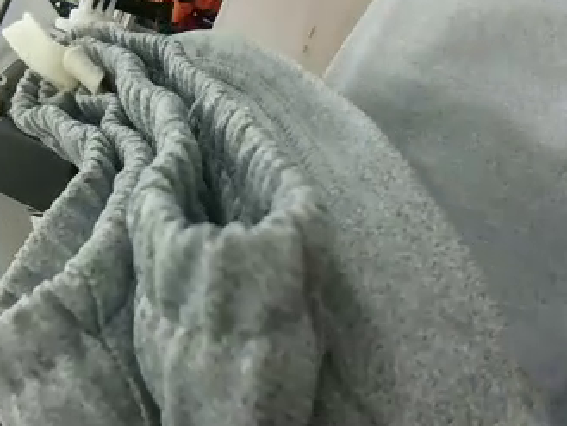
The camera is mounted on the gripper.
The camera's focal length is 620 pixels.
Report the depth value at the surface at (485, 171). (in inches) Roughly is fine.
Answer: 9
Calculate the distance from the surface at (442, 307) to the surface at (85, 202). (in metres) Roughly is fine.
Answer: 0.07
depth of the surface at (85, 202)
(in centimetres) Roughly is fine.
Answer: 12
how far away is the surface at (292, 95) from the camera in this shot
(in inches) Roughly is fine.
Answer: 5
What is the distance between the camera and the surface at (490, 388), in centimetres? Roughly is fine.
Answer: 9
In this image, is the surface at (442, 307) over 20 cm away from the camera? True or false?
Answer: False.
